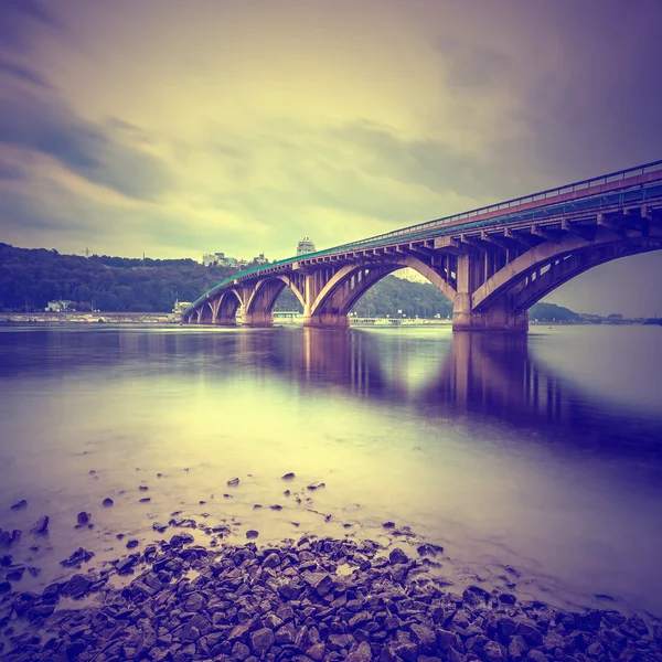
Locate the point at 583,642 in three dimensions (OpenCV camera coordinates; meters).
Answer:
(1.96, 2.42, 3.29)

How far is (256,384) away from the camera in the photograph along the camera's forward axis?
666 inches

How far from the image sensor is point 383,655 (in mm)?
3139

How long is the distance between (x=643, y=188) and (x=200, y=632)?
108 feet

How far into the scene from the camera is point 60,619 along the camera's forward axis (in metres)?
3.55

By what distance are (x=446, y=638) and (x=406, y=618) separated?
368 mm

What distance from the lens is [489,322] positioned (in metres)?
45.3

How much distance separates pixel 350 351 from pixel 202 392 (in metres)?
19.3

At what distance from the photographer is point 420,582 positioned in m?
4.03

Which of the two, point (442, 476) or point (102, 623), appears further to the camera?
point (442, 476)

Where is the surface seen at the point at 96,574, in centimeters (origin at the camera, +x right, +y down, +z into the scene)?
(-230, 239, 416)

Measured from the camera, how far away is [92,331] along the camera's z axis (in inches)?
3039

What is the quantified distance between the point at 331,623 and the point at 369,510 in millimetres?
2204

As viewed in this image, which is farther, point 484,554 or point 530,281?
point 530,281

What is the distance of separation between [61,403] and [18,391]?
151 inches

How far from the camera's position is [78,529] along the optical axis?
514 centimetres

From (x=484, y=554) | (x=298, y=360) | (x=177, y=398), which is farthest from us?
(x=298, y=360)

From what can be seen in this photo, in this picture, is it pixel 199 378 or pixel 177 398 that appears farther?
pixel 199 378

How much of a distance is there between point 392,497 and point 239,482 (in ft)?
7.81

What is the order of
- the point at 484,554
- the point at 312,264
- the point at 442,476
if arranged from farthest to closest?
the point at 312,264, the point at 442,476, the point at 484,554

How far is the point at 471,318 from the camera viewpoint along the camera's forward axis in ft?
144

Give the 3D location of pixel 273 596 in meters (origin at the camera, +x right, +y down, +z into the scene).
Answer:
(-0.52, 2.36, 3.78)

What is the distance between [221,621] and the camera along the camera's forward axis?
3500 millimetres
